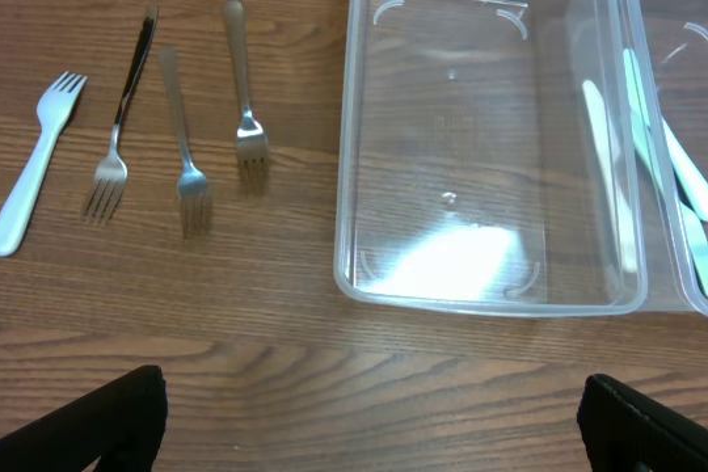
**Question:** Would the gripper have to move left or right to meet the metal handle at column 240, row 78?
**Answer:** Left.

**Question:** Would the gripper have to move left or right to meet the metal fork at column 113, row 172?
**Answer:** Left.

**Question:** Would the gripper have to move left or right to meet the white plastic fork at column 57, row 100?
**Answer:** Left.

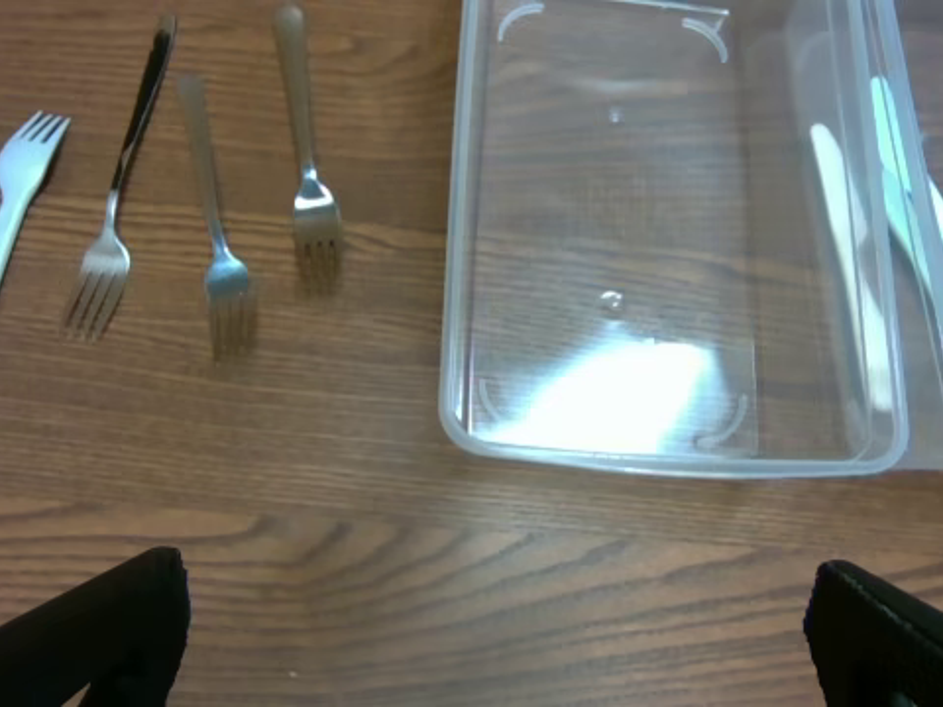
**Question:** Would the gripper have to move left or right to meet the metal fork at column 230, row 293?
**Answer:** Left.

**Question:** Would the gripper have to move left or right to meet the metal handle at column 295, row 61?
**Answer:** Left.

